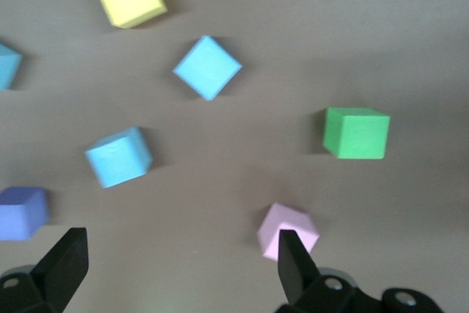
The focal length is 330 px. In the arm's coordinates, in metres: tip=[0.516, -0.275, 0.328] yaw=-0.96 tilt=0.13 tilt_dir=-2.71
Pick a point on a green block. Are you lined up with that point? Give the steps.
Green block: pixel (356, 133)
Where the gripper would land: (201, 118)
Gap right in the image ≈ 0.206 m
Gap up in the image ≈ -0.010 m
Image right, in the arm's axes = (cos(yaw), sin(yaw)) = (cos(-0.96), sin(-0.96)) = (0.574, -0.819)
Image up, in the arm's axes = (-sin(yaw), cos(yaw)) = (0.819, 0.574)
Move = gap right × image right + gap up × image up = 0.206 × (0.574, -0.819) + (-0.010) × (0.819, 0.574) = (0.110, -0.174) m
New position = tip + move = (0.516, -0.275) + (0.110, -0.174) = (0.626, -0.449) m
Distance to move = √(0.110² + (-0.174)²) = 0.206 m
Lined up (within 0.02 m)? 0.206 ≥ 0.02, so no
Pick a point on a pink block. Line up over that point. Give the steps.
Pink block: pixel (281, 217)
Where the gripper would land: (201, 118)
Gap right in the image ≈ 0.118 m
Gap up in the image ≈ -0.146 m
Image right, in the arm's axes = (cos(yaw), sin(yaw)) = (cos(-0.96), sin(-0.96)) = (0.574, -0.819)
Image up, in the arm's axes = (-sin(yaw), cos(yaw)) = (0.819, 0.574)
Move = gap right × image right + gap up × image up = 0.118 × (0.574, -0.819) + (-0.146) × (0.819, 0.574) = (-0.052, -0.180) m
New position = tip + move = (0.516, -0.275) + (-0.052, -0.180) = (0.464, -0.455) m
Distance to move = √((-0.052)² + (-0.180)²) = 0.187 m
Already lined up (within 0.02 m)? 0.187 ≥ 0.02, so no
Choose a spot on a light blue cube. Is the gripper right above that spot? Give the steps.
Light blue cube: pixel (206, 68)
Where the gripper would land: (201, 118)
Gap right in the image ≈ 0.010 m
Gap up in the image ≈ 0.076 m
Image right, in the arm's axes = (cos(yaw), sin(yaw)) = (cos(-0.96), sin(-0.96)) = (0.574, -0.819)
Image up, in the arm's axes = (-sin(yaw), cos(yaw)) = (0.819, 0.574)
Move = gap right × image right + gap up × image up = 0.010 × (0.574, -0.819) + 0.076 × (0.819, 0.574) = (0.068, 0.035) m
New position = tip + move = (0.516, -0.275) + (0.068, 0.035) = (0.584, -0.240) m
Distance to move = √(0.068² + 0.035²) = 0.076 m
Lined up (within 0.02 m)? 0.076 ≥ 0.02, so no
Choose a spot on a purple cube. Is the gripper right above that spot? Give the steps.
Purple cube: pixel (13, 216)
Where the gripper would land: (201, 118)
Gap right in the image ≈ -0.280 m
Gap up in the image ≈ -0.135 m
Image right, in the arm's axes = (cos(yaw), sin(yaw)) = (cos(-0.96), sin(-0.96)) = (0.574, -0.819)
Image up, in the arm's axes = (-sin(yaw), cos(yaw)) = (0.819, 0.574)
Move = gap right × image right + gap up × image up = -0.280 × (0.574, -0.819) + (-0.135) × (0.819, 0.574) = (-0.271, 0.152) m
New position = tip + move = (0.516, -0.275) + (-0.271, 0.152) = (0.245, -0.123) m
Distance to move = √((-0.271)² + 0.152²) = 0.311 m
Lined up (within 0.02 m)? 0.311 ≥ 0.02, so no
